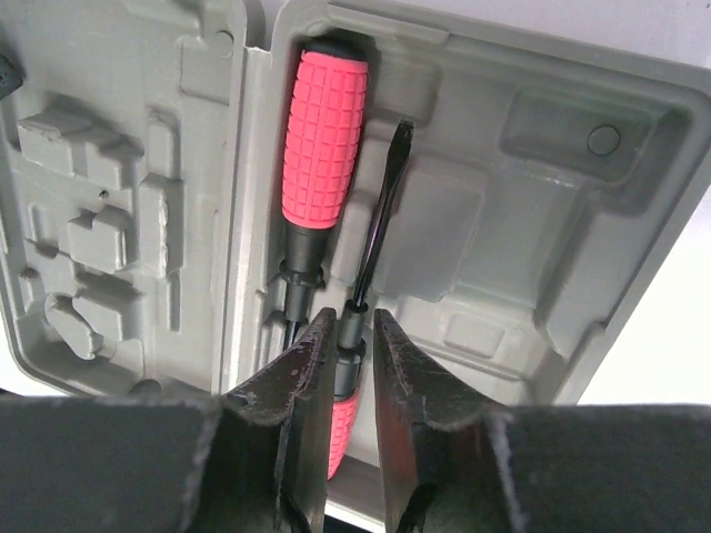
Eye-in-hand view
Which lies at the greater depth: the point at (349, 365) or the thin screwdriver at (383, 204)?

The point at (349, 365).

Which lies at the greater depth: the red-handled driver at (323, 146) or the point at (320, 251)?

The point at (320, 251).

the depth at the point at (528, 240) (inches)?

5.4in.

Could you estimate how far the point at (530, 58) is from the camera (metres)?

0.118m.

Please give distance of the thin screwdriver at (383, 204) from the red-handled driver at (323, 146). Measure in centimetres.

2.6cm.

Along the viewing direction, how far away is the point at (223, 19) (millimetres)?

143mm.

